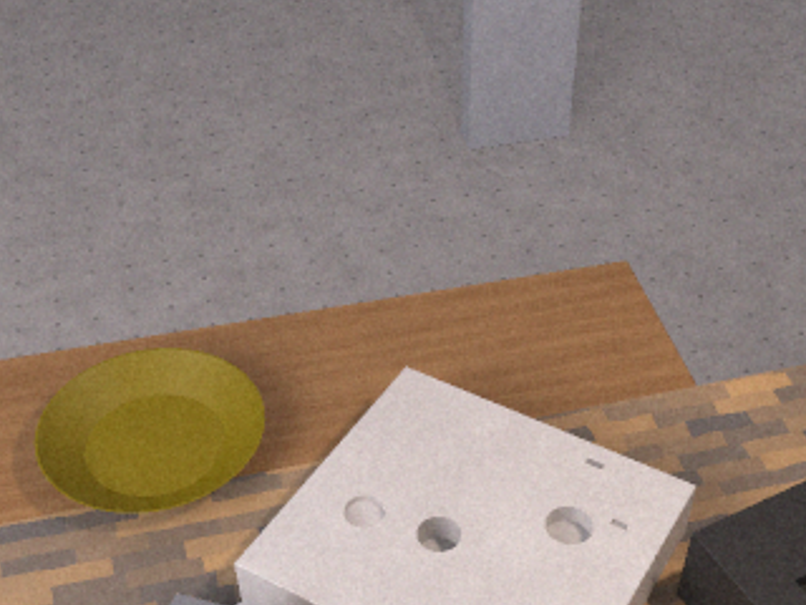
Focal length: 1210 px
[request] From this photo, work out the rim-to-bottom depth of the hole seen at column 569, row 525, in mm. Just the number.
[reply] 12
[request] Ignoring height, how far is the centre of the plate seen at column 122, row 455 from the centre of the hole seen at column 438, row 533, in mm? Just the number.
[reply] 195
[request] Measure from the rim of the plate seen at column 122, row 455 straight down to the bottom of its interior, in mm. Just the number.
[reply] 16
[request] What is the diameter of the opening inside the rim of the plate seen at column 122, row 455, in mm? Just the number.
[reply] 131
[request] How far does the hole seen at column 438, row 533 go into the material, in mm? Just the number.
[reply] 18
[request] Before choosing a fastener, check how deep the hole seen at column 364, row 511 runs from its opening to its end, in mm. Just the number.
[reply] 4
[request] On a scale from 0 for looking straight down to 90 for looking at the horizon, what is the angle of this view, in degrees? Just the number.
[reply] 49
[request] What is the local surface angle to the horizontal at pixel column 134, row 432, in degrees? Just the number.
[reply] 0
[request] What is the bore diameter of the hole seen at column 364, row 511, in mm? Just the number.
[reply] 22
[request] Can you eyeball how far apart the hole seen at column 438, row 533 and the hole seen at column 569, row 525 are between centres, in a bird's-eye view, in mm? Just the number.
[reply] 69
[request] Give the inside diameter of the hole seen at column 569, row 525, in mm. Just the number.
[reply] 26
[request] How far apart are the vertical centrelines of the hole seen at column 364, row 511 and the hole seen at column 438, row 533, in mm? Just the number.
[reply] 42
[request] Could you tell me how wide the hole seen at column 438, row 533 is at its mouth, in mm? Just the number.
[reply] 24
